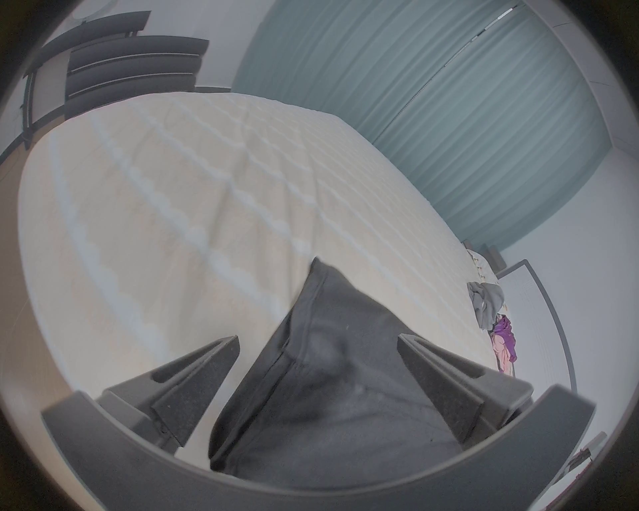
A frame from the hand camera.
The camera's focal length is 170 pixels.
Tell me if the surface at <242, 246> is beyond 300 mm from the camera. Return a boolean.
false
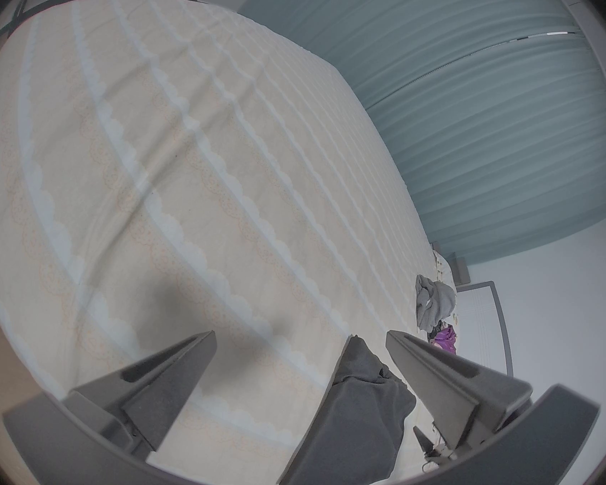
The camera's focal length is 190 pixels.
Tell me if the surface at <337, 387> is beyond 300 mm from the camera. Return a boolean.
false
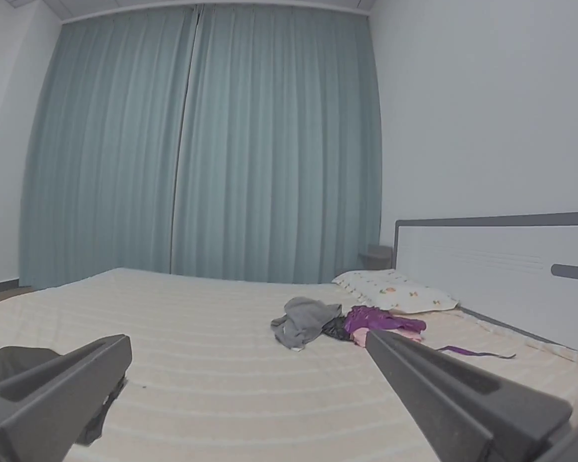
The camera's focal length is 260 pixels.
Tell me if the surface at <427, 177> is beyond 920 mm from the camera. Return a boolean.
true
